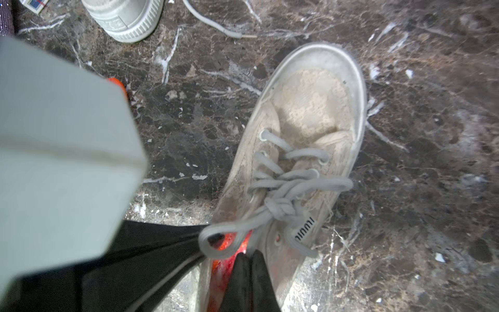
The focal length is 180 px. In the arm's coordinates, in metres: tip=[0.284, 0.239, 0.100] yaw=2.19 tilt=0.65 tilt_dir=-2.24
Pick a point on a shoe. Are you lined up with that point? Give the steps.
Shoe: pixel (314, 92)
Going straight down, the gripper lands at: (265, 227)
Error right in the image ≈ 0.046 m
Error up in the image ≈ 0.108 m
Image right, in the arm's axes = (cos(yaw), sin(yaw)) = (cos(2.19), sin(2.19)) = (-0.580, 0.814)
Image up, in the arm's axes = (-sin(yaw), cos(yaw)) = (-0.814, -0.580)
Move = error right * image right + error up * image up = 0.046 * (-0.580, 0.814) + 0.108 * (-0.814, -0.580) = (-0.115, -0.025) m
New position = tip + move = (0.284, 0.239) + (-0.115, -0.025) = (0.169, 0.214) m
Distance to move = sqrt((-0.115)^2 + (-0.025)^2) = 0.118 m
Lined up (within 0.02 m)? 0.118 >= 0.02, so no
